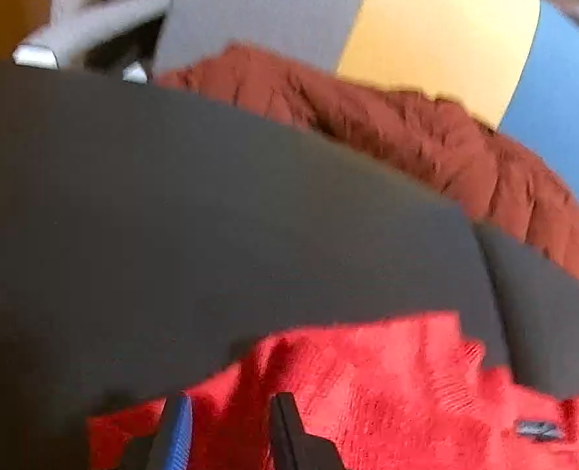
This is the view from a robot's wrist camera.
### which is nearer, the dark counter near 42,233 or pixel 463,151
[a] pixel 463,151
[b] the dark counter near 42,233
b

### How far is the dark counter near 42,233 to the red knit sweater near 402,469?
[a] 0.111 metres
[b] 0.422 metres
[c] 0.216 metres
c

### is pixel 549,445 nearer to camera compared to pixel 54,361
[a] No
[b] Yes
a

